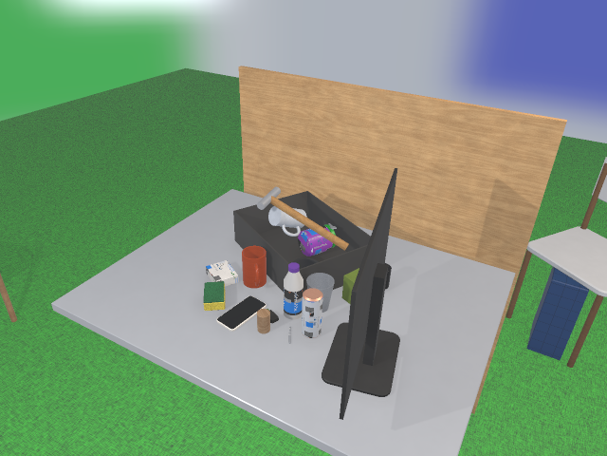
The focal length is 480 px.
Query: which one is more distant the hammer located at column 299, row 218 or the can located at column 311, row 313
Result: hammer
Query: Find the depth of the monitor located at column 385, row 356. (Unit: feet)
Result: 4.0
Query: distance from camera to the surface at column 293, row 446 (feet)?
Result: 6.2
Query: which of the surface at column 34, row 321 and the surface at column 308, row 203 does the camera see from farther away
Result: surface at column 34, row 321
